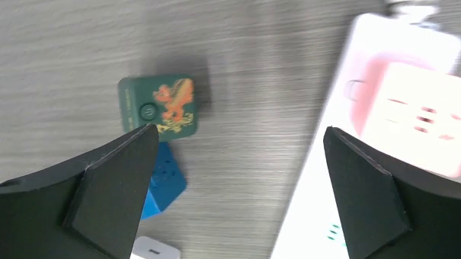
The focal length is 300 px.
1. Relative to the power strip at (308, 251), which way is the pink plug at (424, 116) in the photo: right or left?
right
2. does moving the power strip at (308, 251) to the pink plug at (424, 116) mean bringing it closer to the camera or farther from the camera?
closer
3. Relative to the pink plug at (424, 116), is the power strip at (308, 251) up or down in the image?
down
